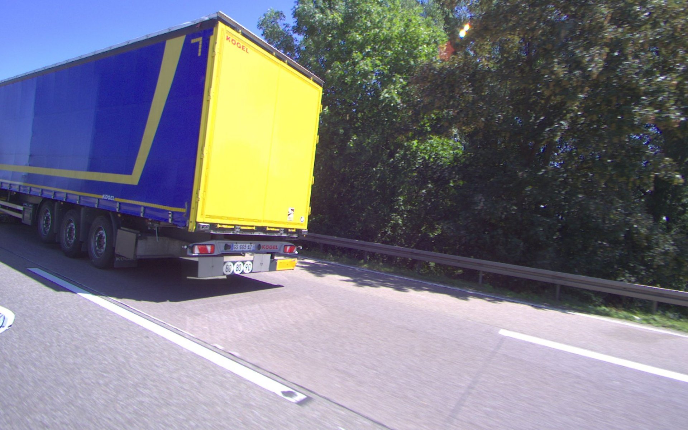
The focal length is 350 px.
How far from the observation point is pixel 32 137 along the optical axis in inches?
341

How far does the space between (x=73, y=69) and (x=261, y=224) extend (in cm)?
625

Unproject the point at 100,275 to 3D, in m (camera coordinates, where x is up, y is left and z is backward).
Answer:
(-0.85, 4.26, -6.15)

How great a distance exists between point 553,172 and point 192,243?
9389 mm

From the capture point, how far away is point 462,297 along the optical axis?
27.1 feet

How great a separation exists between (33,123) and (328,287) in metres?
8.12

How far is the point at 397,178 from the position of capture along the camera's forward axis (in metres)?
13.0

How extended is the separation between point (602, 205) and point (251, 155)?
1020cm

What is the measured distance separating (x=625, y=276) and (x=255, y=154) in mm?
11298

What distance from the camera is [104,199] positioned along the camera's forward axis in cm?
644

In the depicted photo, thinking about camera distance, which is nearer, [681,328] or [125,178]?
[125,178]

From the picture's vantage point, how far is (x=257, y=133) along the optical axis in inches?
179

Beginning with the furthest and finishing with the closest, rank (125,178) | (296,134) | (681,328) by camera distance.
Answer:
(681,328) → (125,178) → (296,134)

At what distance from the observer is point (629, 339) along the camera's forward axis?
20.4 feet

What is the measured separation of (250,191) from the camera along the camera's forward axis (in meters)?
4.55

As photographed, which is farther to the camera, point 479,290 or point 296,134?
point 479,290

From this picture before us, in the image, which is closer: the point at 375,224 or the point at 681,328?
the point at 681,328

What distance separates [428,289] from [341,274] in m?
2.34

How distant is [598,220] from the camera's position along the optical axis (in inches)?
396

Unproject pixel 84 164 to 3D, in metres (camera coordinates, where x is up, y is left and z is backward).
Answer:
(1.16, 5.21, -7.05)

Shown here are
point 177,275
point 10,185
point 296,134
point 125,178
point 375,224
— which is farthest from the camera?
point 375,224

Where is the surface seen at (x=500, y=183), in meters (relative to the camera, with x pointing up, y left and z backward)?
(1.23, -4.77, -10.92)

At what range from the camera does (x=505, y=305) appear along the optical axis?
7.97 metres
